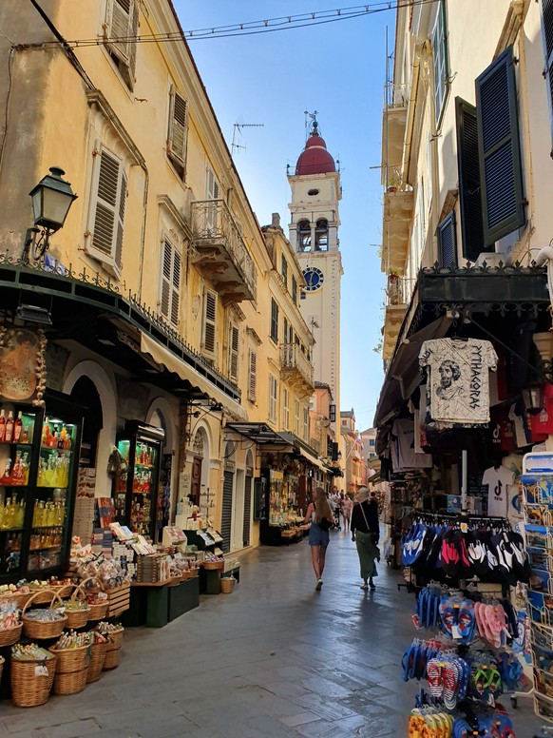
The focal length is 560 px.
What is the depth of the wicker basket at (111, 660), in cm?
540.6
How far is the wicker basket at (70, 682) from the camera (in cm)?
472.9
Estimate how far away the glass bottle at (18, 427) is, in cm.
556.6
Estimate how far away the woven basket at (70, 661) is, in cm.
473.4
